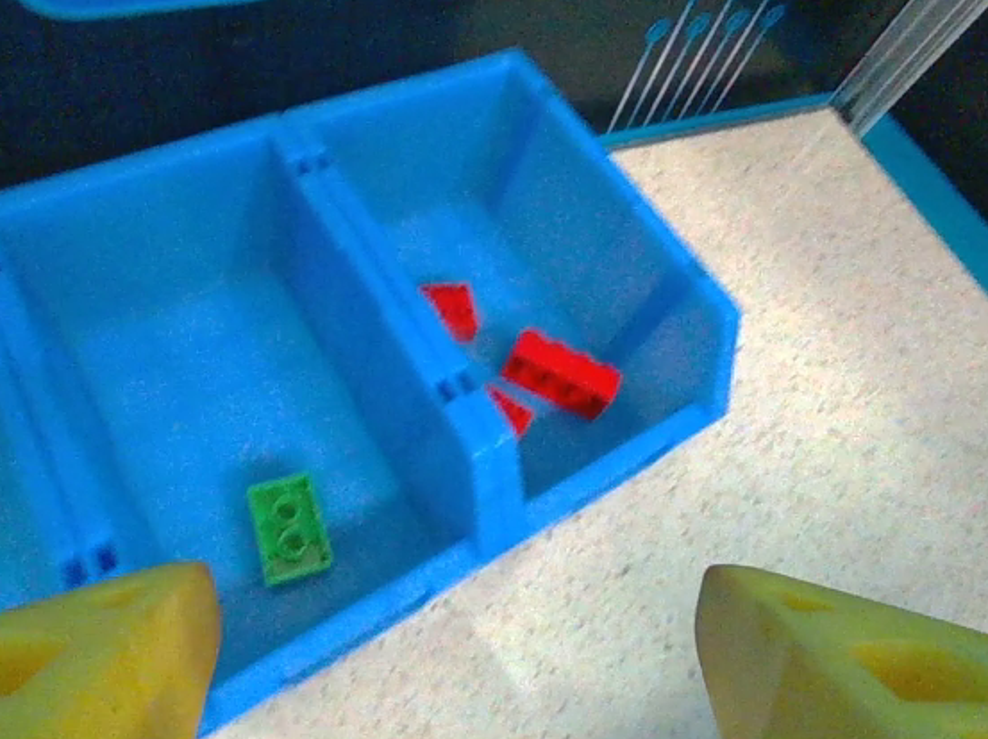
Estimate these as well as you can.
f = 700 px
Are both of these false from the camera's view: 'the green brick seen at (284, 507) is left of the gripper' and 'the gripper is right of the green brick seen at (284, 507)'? No.
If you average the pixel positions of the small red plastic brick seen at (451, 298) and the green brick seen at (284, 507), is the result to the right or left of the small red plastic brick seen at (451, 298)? Left.
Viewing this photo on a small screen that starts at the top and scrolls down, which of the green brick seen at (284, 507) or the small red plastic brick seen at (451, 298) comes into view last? The green brick.
